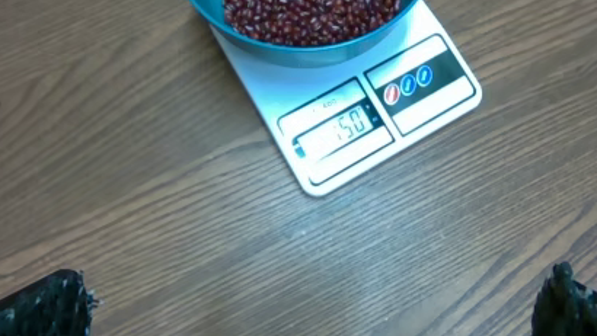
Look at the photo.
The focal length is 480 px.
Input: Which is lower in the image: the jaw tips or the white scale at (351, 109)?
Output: The jaw tips.
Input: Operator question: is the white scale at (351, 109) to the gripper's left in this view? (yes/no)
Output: No.
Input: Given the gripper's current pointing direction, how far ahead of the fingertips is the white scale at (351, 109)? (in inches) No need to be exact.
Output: 10 inches.
